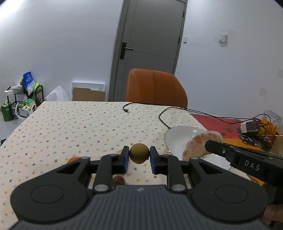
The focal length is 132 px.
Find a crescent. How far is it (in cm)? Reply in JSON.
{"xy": [202, 143], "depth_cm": 20.5}
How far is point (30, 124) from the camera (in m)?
0.32
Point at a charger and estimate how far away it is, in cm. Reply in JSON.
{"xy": [249, 127], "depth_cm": 51.1}
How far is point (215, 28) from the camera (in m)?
0.93
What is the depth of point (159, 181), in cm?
24.5
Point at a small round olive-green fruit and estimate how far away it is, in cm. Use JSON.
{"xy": [139, 153], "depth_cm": 13.2}
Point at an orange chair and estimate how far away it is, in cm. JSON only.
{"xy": [155, 87], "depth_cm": 81.8}
